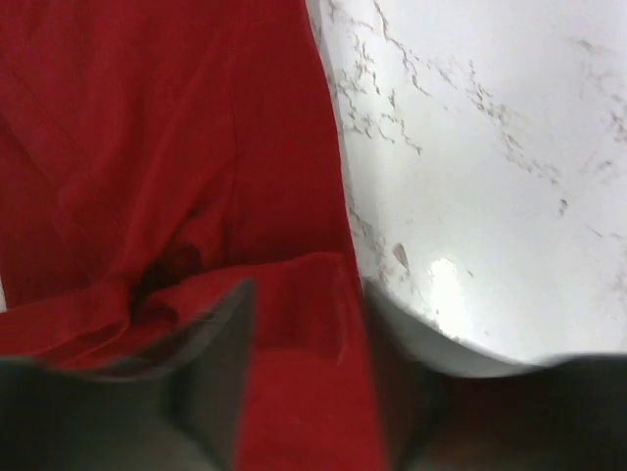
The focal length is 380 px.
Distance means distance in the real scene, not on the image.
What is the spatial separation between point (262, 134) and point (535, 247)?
0.171 m

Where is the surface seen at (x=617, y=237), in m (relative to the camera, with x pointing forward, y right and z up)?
(0.209, 0.169, -0.001)

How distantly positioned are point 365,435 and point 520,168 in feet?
0.593

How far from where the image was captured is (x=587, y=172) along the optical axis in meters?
0.209

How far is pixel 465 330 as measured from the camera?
8.93 inches

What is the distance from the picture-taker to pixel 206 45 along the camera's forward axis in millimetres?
227

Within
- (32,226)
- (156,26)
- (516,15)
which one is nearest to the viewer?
(516,15)

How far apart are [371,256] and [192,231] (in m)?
0.109

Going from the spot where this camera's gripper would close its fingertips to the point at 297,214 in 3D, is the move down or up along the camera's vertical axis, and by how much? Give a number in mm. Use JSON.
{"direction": "up", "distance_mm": 34}

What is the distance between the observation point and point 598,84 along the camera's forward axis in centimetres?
20.5

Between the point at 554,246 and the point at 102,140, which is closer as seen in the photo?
the point at 554,246

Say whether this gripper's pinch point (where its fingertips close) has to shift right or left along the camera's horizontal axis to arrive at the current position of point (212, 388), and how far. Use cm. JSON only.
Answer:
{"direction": "left", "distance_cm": 2.0}

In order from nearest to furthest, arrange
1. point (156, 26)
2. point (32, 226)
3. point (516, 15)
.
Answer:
point (516, 15) → point (156, 26) → point (32, 226)

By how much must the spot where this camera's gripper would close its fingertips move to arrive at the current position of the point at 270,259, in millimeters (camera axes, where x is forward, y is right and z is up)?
(80, -22, 7)

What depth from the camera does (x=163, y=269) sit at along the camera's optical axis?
23.7 cm

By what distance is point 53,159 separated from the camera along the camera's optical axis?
0.247 meters

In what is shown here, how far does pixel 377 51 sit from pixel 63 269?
0.247 metres

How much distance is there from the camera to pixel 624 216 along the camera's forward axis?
20.8 cm

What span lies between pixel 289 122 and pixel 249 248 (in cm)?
7.8

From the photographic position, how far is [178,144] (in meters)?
0.226

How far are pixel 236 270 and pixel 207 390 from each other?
0.146 metres

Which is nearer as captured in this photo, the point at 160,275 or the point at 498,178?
the point at 498,178

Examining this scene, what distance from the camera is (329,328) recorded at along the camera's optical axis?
8.70 inches

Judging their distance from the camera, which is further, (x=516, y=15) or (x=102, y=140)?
(x=102, y=140)

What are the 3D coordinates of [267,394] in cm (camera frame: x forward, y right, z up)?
(23.3, -2.7, -9.7)

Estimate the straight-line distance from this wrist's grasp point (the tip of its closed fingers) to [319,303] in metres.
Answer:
0.075

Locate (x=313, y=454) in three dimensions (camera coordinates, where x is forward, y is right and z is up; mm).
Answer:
(238, 1, -137)
